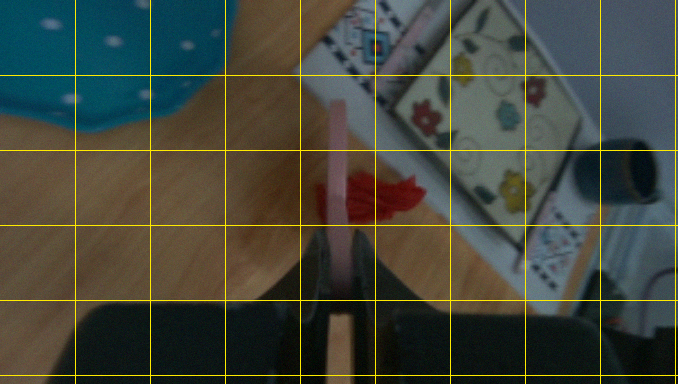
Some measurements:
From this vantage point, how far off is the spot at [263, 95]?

28.6 centimeters from the camera.

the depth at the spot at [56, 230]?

22.1 centimeters or so.

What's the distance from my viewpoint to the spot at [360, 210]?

It's roughly 29.8 centimeters from the lens.

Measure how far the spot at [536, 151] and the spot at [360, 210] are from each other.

24.6 centimeters or so.

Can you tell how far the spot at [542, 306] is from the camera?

Approximately 40.9 centimeters.

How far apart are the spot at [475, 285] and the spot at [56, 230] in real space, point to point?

36.6 centimeters

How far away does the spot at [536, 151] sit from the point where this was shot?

Close to 40.5 centimeters.

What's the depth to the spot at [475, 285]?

Around 36.9 centimeters.

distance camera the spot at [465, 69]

Estimated at 36.6 centimeters.

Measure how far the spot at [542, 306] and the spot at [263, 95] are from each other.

About 39.1 centimeters.

